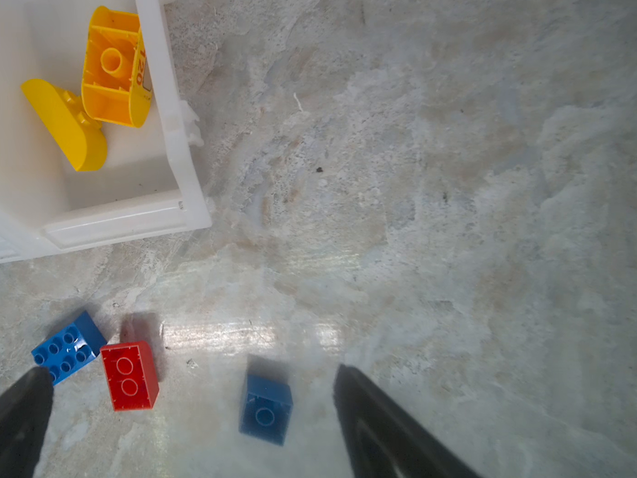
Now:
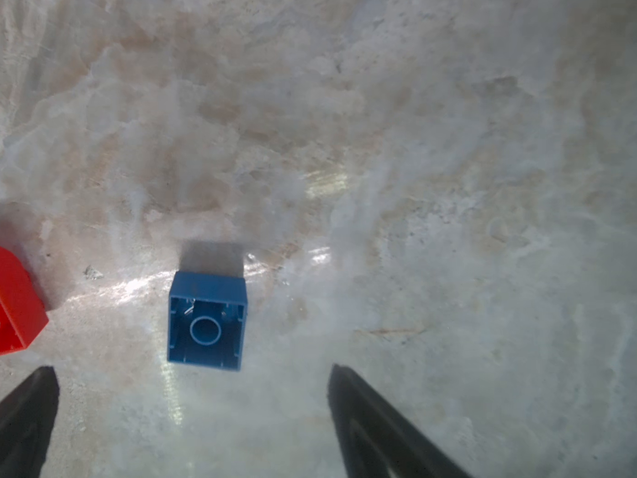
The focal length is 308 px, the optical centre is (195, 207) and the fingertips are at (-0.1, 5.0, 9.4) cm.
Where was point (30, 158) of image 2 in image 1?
[170, 291]
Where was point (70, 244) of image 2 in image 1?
[181, 344]
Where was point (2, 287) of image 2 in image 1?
[145, 368]
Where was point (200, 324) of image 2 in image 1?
[262, 412]
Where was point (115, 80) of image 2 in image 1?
[229, 260]
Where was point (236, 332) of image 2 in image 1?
[283, 421]
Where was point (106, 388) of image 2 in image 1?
[183, 442]
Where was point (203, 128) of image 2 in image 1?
[275, 294]
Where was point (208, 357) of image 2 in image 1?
[264, 434]
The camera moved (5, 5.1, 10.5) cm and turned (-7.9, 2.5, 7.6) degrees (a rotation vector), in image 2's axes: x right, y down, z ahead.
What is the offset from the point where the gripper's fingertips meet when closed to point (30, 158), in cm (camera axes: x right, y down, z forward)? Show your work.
Match in image 1: (170, 291)
Lens distortion: small
With the camera's turn undone = (170, 291) rotated by (7.9, -2.5, -7.6) degrees = (166, 250)
Parallax in x = 166 - 30 = 136 px
Pixels from centre = 166 - 195 = -29 px
Depth = (focal length * move right - pixels from centre * move ahead) / parallax = (308 * 5 - (-29) * 10.5) / 136 = (1540 - (-304.5)) / 136 = 1844.5 / 136 = 13.6 cm
Right of the camera ≈ -7.3 cm
Down from the camera ≈ -2.0 cm
From the fingertips = (right, down, depth) - fingertips = (-7.3, -2.0, 13.6) - (-0.1, 5.0, 9.4) = (-7.2, -7.0, 4.2) cm
Between the fingers? no
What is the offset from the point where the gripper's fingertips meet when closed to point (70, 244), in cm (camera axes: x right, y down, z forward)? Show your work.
Match in image 1: (181, 344)
Lens distortion: small
With the camera's turn undone = (181, 344) rotated by (7.9, -2.5, -7.6) degrees = (183, 298)
Parallax in x = 183 - 70 = 113 px
Pixels from centre = 183 - 195 = -12 px
Depth = (focal length * move right - pixels from centre * move ahead) / parallax = (308 * 5 - (-12) * 10.5) / 113 = (1540 - (-126)) / 113 = 1666 / 113 = 14.7 cm
Right of the camera = (x - centre x) * depth / focal length = (70 - 195) * 14.7 / 308 = -6.0 cm
Down from the camera = (y - centre y) * depth / focal length = (244 - 207) * 14.7 / 308 = 1.8 cm
From the fingertips = (right, down, depth) - fingertips = (-6.0, 1.8, 14.7) - (-0.1, 5.0, 9.4) = (-5.9, -3.2, 5.3) cm
Between the fingers? no
